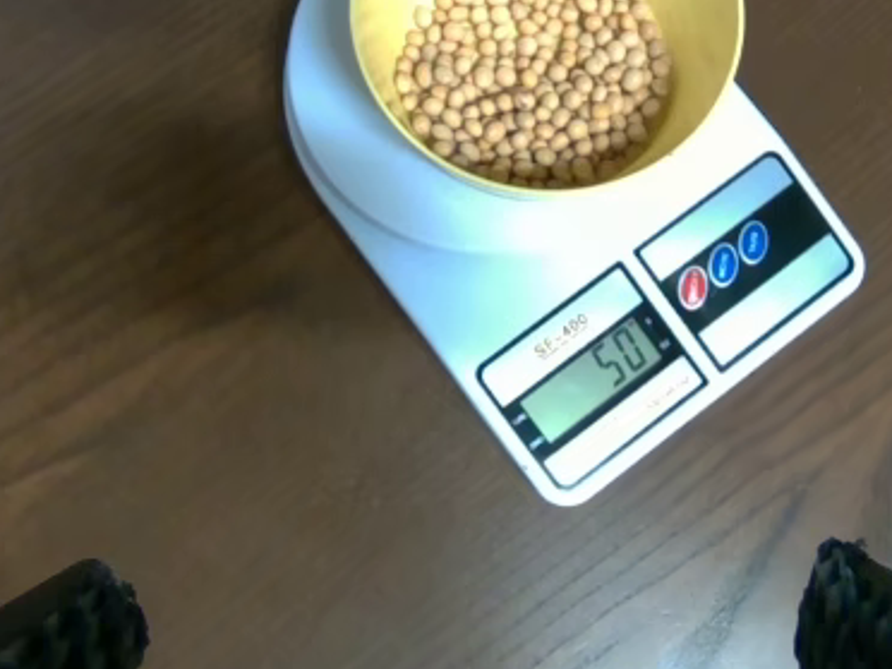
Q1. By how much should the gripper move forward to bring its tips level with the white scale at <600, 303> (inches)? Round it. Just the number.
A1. 7

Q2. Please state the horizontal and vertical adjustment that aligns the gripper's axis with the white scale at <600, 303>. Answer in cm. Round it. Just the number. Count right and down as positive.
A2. [+5, +4]

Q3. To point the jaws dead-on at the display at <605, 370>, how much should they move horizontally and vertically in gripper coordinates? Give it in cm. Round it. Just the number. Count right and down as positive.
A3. [+5, +7]

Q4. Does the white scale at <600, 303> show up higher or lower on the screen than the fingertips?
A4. higher

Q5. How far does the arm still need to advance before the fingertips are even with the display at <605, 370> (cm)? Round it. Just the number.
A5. 18

